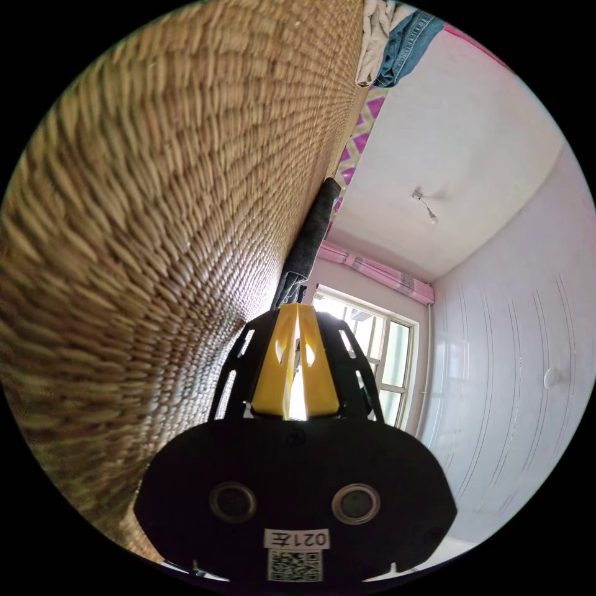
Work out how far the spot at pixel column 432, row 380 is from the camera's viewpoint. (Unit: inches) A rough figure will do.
Maybe 88in.
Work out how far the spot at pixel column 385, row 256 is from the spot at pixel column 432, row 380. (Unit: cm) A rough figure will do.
Roughly 226cm in a straight line.
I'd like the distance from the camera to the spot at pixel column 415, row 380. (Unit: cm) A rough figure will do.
234cm or so.
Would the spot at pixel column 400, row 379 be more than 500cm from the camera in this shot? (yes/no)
No
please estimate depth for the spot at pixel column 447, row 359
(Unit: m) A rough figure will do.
Somewhere near 2.09m.
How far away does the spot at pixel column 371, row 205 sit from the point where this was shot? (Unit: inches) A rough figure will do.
82in.
